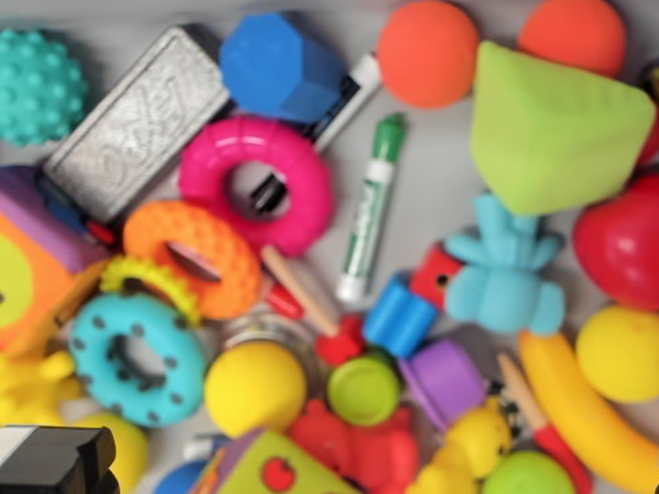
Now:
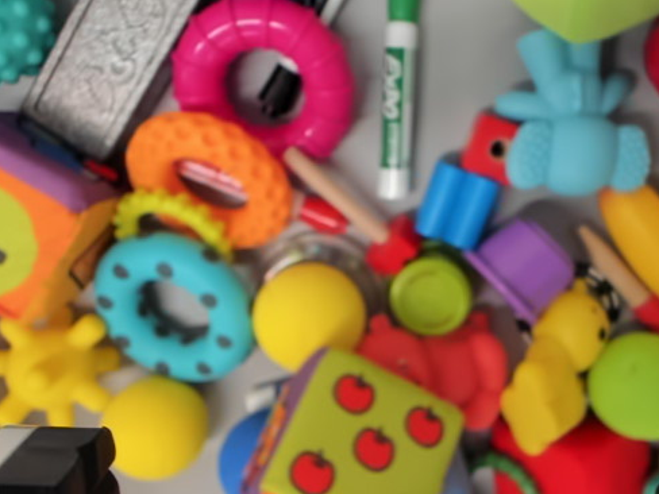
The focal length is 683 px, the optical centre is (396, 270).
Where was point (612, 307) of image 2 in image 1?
[515, 425]
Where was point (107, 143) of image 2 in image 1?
[110, 211]
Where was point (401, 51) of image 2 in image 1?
[377, 184]
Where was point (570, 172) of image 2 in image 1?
[496, 314]
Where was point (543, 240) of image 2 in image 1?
[464, 366]
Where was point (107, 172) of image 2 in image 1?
[105, 235]
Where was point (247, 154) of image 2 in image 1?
[230, 249]
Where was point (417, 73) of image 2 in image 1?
[388, 203]
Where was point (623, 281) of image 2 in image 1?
[528, 405]
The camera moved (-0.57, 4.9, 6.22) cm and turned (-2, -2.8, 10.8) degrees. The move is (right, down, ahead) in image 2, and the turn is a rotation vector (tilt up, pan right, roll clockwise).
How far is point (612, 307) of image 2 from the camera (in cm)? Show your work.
Same point in image 1: (515, 425)
Lens distortion: small
Without the rotation = (515, 425) rotated by (2, 2.8, -10.8) degrees = (574, 374)
Parallax in y = 374 - 307 = 67 px
Pixels from centre = 374 - 270 = 104 px
Depth = (focal length * move down - pixels from centre * move ahead) / parallax = (683 * 4.9 - 104 * 6.22) / 67 = (3346.7 - 646.88) / 67 = 2699.82 / 67 = 40.3 cm
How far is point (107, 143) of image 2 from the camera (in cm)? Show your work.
Same point in image 1: (110, 211)
Lens distortion: small
Without the rotation = (110, 211) rotated by (2, 2.8, -10.8) degrees = (140, 239)
Parallax in y = 239 - 143 = 96 px
Pixels from centre = 239 - 270 = -31 px
Depth = (focal length * move down - pixels from centre * move ahead) / parallax = (683 * 4.9 - (-31) * 6.22) / 96 = (3346.7 - (-192.82)) / 96 = 3539.52 / 96 = 36.9 cm
